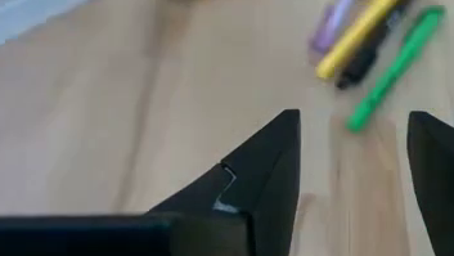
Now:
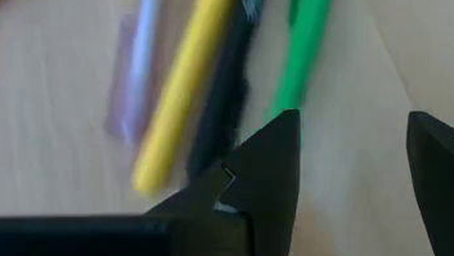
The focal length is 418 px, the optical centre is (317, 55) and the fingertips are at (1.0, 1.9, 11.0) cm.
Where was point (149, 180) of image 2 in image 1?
[325, 72]
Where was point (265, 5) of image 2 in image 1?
[394, 30]
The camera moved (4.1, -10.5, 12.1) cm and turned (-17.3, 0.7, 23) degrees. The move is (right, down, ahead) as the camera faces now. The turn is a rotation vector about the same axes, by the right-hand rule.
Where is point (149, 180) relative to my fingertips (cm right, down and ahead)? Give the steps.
Match in image 1: (325, 72)
Lens distortion: small
With the camera's turn undone = (325, 72) rotated by (17.3, -0.7, -23) degrees = (301, -57)
Shift in y = -57 - 180 = -237 px
Pixels from centre = -57 - 55 = -112 px
Depth = (focal length * move down - pixels from centre * move ahead) / shift = (418 * (-10.5) - (-112) * 12.1) / (-237) = (-4389 - (-1355.2)) / (-237) = -3033.8 / (-237) = 12.8 cm
Right of the camera = (x - centre x) * depth / focal length = (149 - 317) * 12.8 / 418 = -5.1 cm
Down from the camera = (y - centre y) * depth / focal length = (180 - 55) * 12.8 / 418 = 3.8 cm
From the fingertips = (right, down, depth) - fingertips = (-5.1, 3.8, 12.8) - (1.0, 1.9, 11.0) = (-6.1, 1.9, 1.8) cm
Between the fingers? no
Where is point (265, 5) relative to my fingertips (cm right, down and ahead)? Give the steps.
Match in image 1: (394, 30)
Lens distortion: small
With the camera's turn undone = (394, 30) rotated by (17.3, -0.7, -23) degrees = (351, -130)
Shift in y = -130 - 5 = -135 px
Pixels from centre = -130 - 55 = -185 px
Depth = (focal length * move down - pixels from centre * move ahead) / shift = (418 * (-10.5) - (-185) * 12.1) / (-135) = (-4389 - (-2238.5)) / (-135) = -2150.5 / (-135) = 15.9 cm
Right of the camera = (x - centre x) * depth / focal length = (265 - 317) * 15.9 / 418 = -2.0 cm
Down from the camera = (y - centre y) * depth / focal length = (5 - 55) * 15.9 / 418 = -1.9 cm
From the fingertips = (right, down, depth) - fingertips = (-2.0, -1.9, 15.9) - (1.0, 1.9, 11.0) = (-3.0, -3.8, 4.9) cm
Between the fingers? no
